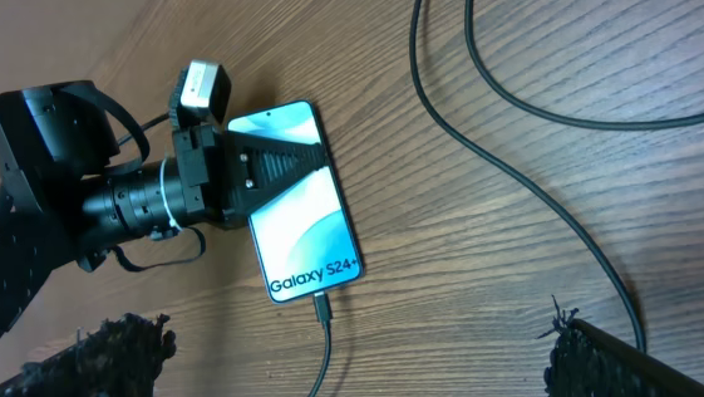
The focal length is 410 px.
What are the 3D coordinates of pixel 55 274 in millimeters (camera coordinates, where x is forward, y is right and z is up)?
(736, -528, -135)

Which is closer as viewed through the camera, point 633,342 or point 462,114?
point 633,342

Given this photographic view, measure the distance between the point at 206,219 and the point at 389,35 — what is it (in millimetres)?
200

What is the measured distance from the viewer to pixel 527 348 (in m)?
0.261

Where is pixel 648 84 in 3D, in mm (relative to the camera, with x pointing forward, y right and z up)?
(219, 164, 63)

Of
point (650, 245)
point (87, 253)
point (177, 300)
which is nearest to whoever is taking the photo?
point (650, 245)

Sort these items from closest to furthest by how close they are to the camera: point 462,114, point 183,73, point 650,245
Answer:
point 650,245 < point 462,114 < point 183,73

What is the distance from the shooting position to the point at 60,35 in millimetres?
550

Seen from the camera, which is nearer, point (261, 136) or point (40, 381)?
point (40, 381)

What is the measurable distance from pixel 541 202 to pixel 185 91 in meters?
0.279

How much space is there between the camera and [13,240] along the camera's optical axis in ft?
0.848

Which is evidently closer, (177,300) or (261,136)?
(261,136)

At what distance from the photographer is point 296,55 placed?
0.375m

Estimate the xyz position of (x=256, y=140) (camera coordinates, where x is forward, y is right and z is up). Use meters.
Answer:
(0.324, -0.075, 0.046)

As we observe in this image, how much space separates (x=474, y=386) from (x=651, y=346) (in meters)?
0.112

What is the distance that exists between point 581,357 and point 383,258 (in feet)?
0.794

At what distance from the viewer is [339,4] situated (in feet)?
1.129

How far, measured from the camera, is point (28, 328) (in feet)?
2.707

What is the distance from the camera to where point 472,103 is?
0.278 m

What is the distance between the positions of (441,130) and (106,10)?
0.490m

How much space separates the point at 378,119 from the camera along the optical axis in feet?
1.062

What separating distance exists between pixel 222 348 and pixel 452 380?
267mm

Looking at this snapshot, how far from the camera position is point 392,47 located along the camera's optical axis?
0.314m
